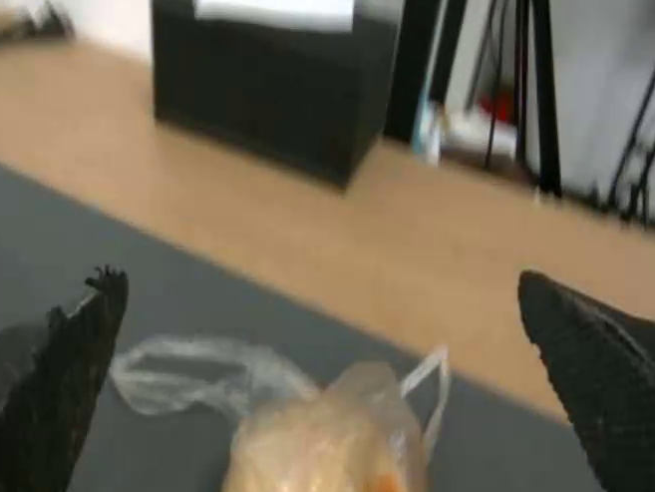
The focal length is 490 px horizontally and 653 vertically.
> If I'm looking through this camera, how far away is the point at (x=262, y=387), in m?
0.251 m
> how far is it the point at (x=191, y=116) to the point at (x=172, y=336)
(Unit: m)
0.231 m
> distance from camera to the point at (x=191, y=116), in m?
0.452 m
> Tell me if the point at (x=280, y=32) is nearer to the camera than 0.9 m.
yes
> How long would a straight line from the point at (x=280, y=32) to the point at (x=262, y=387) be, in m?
0.238 m
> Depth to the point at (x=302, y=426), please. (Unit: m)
0.166 m
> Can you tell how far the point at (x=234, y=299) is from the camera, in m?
0.295 m
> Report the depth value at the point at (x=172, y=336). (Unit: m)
0.265 m
